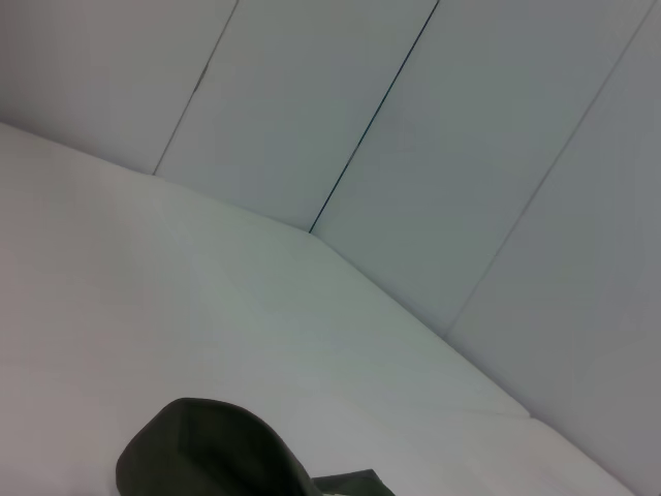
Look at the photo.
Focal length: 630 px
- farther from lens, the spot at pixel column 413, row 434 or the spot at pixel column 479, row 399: spot at pixel column 479, row 399
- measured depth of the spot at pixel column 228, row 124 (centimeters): 108
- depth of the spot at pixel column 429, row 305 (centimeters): 112
